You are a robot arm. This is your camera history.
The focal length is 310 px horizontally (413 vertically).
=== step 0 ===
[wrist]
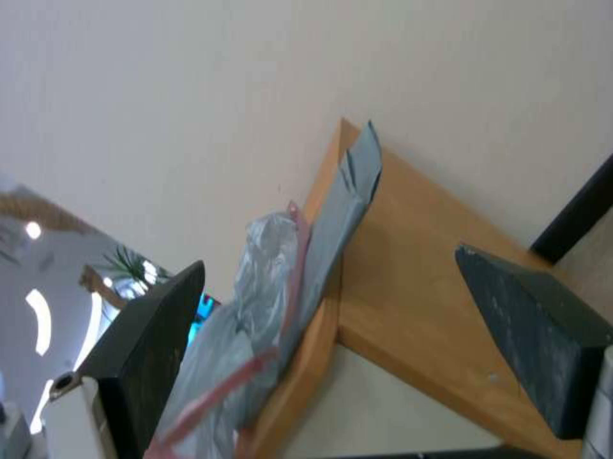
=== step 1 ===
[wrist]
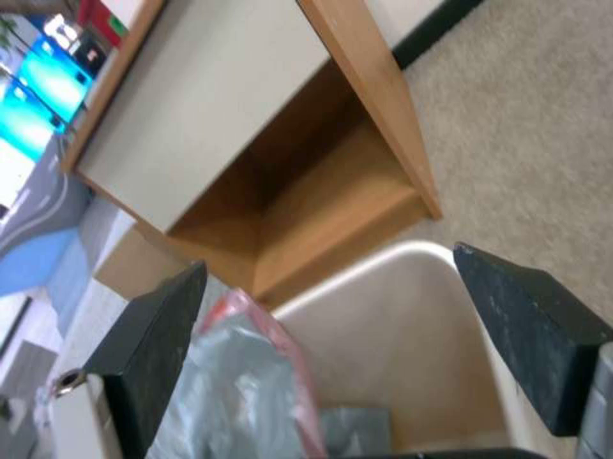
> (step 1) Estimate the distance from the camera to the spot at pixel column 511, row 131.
0.504 m.
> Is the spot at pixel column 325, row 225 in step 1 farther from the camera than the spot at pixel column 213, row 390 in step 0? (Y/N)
Y.
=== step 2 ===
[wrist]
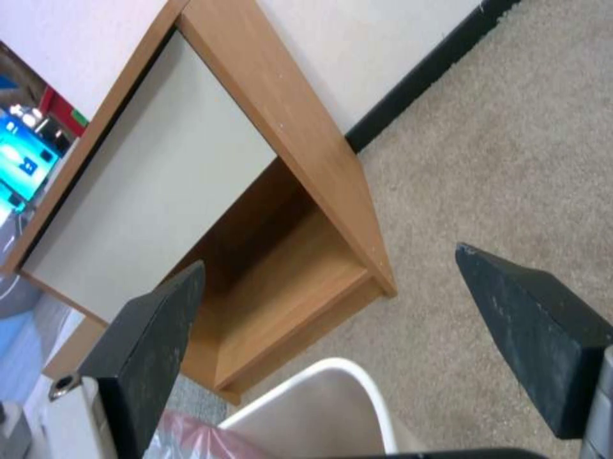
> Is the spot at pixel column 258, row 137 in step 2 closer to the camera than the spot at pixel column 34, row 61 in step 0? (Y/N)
Y.
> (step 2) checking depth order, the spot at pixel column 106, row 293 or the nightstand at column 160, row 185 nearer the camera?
The nightstand at column 160, row 185.
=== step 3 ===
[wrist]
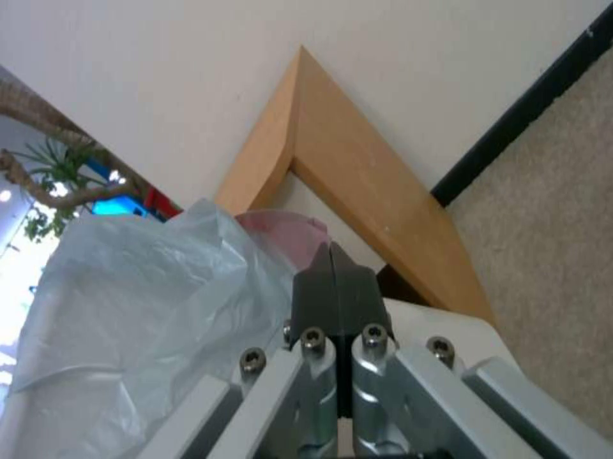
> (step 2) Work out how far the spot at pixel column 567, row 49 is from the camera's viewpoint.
0.544 m.
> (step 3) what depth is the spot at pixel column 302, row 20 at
0.587 m.
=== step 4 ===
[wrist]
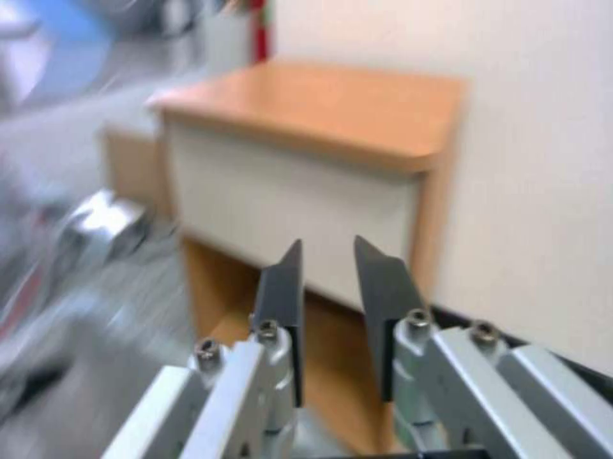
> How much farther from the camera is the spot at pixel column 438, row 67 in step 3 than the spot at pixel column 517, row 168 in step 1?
0.158 m.
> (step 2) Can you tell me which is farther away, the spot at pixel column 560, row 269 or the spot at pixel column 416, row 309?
The spot at pixel column 416, row 309.
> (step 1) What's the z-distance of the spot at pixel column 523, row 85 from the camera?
0.523 m.
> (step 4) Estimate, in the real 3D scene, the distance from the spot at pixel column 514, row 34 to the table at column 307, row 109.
0.380 m.
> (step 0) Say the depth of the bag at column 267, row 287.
0.281 m.
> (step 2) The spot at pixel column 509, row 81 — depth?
0.598 m.
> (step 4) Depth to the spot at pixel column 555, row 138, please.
0.536 m.
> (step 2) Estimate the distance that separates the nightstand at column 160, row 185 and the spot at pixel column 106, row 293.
0.190 m.
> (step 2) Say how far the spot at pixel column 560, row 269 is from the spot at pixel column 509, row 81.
0.331 m.
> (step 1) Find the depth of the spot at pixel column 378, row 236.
0.576 m.
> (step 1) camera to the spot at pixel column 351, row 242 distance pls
0.581 m.
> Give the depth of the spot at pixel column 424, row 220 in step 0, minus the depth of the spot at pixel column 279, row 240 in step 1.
-0.273 m.
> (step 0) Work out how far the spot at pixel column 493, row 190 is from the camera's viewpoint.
0.549 m.
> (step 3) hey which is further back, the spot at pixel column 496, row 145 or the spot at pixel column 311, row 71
The spot at pixel column 496, row 145.
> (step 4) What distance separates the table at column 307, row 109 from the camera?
0.409 m.
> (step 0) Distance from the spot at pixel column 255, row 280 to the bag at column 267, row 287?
0.024 m.
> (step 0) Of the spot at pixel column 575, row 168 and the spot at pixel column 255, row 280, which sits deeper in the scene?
The spot at pixel column 575, row 168.
